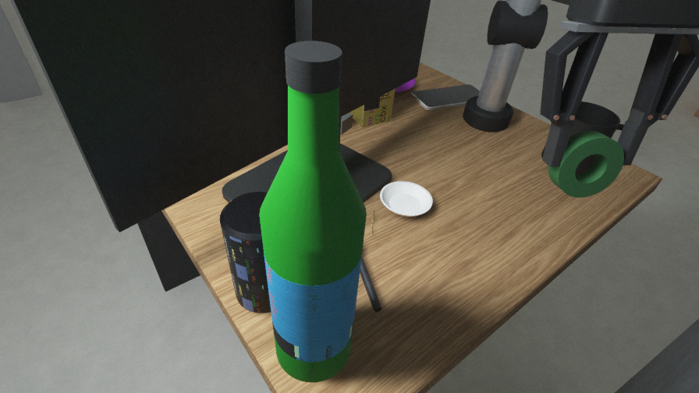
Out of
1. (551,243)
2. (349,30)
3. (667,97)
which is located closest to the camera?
(667,97)

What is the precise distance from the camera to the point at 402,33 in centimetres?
59.3

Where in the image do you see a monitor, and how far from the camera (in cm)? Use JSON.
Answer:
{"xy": [207, 86], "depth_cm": 37.7}

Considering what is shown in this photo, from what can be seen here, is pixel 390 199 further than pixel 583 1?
Yes

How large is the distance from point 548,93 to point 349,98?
0.28m

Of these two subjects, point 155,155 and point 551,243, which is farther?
point 551,243

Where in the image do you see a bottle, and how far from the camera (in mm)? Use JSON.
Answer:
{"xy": [313, 224], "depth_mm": 248}

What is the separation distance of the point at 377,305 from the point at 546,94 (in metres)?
0.27

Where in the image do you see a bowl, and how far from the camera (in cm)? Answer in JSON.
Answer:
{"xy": [406, 198], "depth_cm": 58.2}

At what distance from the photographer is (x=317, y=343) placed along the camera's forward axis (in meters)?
0.33

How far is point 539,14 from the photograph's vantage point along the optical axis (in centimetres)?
63.0

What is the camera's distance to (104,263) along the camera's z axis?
1.33 m

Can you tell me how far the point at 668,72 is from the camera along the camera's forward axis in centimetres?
34.4

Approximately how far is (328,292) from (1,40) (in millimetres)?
2529

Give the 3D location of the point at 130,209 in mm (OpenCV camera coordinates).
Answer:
(-208, 12, 374)

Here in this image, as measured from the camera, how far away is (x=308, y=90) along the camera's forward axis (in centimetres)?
20.6

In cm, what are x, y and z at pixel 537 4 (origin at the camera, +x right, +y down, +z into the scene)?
(29.7, -30.5, 62.4)

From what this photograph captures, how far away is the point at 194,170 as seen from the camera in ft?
1.35

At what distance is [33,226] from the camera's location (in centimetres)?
144.0

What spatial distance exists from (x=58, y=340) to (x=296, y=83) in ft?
4.27
